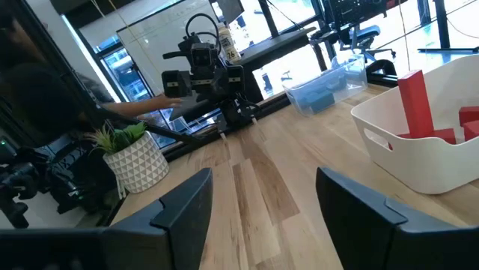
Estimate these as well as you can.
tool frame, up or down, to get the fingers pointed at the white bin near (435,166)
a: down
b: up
a
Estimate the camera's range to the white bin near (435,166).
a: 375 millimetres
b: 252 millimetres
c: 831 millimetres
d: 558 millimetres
b
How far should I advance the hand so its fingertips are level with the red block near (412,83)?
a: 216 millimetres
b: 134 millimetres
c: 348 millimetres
a
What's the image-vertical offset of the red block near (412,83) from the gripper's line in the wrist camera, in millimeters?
10 millimetres up
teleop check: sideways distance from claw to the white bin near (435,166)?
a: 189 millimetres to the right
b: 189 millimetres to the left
a
